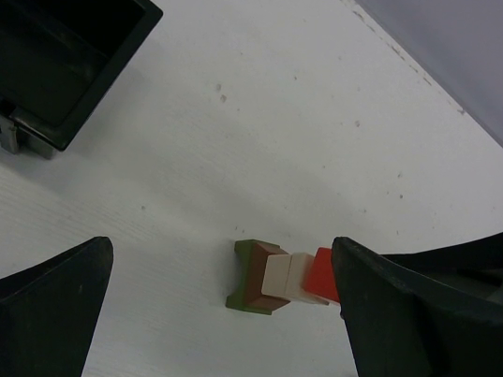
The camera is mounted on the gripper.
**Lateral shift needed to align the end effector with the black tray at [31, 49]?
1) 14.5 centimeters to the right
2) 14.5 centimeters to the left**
2

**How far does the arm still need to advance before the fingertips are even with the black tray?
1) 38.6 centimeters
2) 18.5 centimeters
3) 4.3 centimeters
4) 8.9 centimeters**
2

